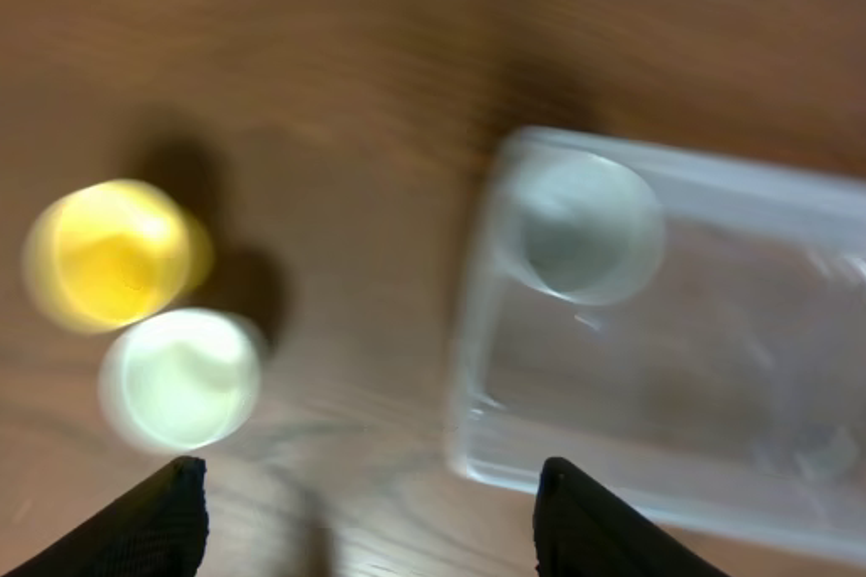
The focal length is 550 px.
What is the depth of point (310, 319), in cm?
38.2
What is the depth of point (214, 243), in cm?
37.9
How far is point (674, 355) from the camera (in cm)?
37.9
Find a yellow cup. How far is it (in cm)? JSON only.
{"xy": [117, 257], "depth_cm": 33.9}
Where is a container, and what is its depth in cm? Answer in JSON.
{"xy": [689, 370], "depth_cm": 38.0}
